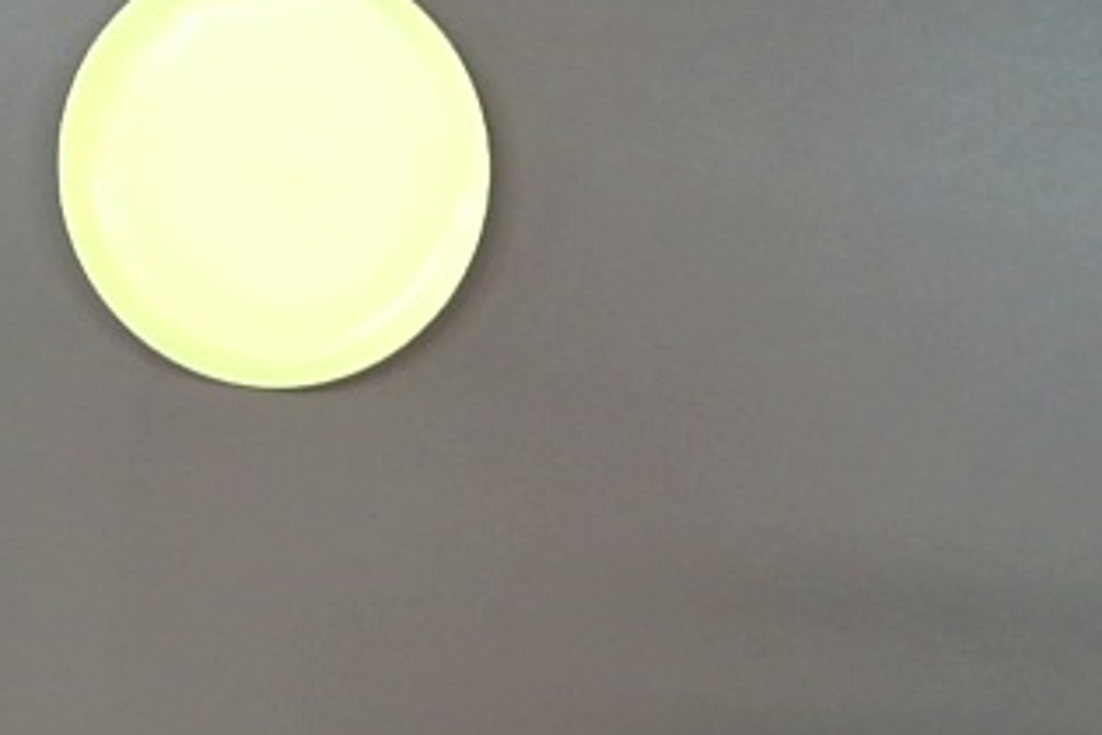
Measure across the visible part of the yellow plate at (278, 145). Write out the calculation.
Actual size ~ 18.5 cm
Edges: (61, 168), (488, 168)
Size in pixels = 488 - 61 = 427 px
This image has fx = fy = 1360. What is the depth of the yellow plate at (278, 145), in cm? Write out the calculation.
Distance = focal length * actual size / size in pixels = 1360 * 18.5 / 427 = 58.9 cm
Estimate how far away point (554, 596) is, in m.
0.63
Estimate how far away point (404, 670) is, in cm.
64.3
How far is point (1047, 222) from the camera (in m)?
0.60
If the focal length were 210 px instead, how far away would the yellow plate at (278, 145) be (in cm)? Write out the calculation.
Distance = focal length * actual size / size in pixels = 210 * 18.5 / 427 = 9.1 cm
